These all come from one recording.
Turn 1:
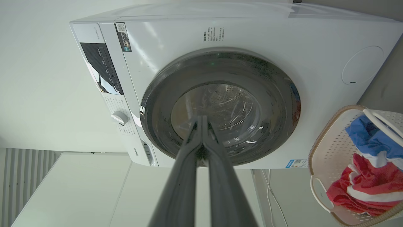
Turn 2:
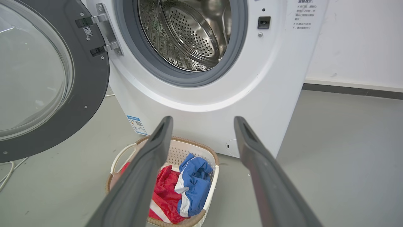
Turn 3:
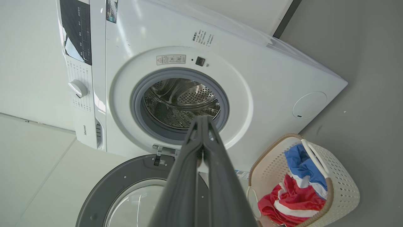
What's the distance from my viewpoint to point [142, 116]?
Its depth is about 57.1 centimetres.

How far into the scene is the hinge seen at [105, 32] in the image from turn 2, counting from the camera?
I'd say 43.7 centimetres.

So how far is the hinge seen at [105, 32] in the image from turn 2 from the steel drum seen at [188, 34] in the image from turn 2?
~39.7 centimetres

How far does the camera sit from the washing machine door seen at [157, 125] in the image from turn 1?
That's 50.6 centimetres.

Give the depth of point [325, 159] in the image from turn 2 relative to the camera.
That's 57.9 centimetres.

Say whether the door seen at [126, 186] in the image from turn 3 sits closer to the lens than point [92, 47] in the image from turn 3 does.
no

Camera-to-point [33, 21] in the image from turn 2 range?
Point [33, 21] in the image from turn 2 sits about 30.8 centimetres away.

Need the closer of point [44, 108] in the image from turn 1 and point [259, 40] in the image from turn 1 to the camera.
It's point [259, 40] in the image from turn 1.

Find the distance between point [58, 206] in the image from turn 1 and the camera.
It's about 128.1 centimetres away.

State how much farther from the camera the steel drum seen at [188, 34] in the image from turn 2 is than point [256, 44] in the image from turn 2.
About 41.0 centimetres further away.

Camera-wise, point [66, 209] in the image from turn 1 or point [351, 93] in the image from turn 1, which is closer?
Point [351, 93] in the image from turn 1 is nearer the lens.

